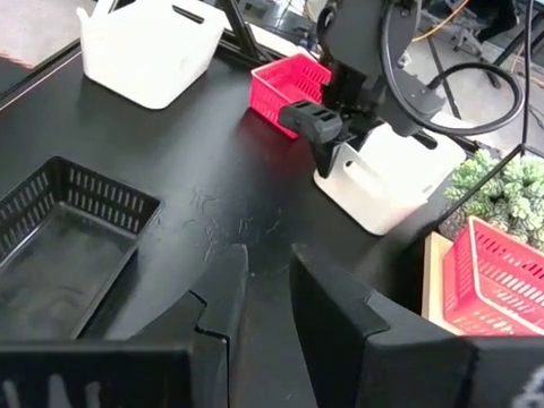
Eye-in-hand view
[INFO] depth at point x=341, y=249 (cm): 44.9
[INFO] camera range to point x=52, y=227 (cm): 32.0
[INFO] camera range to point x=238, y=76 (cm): 63.2
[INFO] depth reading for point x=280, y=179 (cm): 49.2
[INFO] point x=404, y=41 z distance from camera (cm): 28.2
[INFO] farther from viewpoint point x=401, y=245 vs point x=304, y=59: point x=304, y=59
